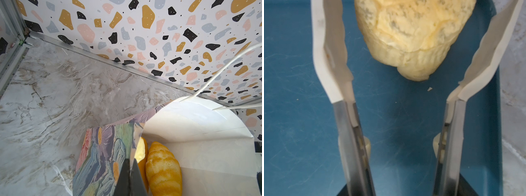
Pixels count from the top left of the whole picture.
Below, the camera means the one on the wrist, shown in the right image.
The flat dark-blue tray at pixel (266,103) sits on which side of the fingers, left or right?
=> left
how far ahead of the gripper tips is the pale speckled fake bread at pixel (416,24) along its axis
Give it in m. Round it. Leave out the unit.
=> 0.03
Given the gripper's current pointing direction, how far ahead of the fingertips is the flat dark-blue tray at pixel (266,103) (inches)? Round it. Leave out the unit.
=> 2
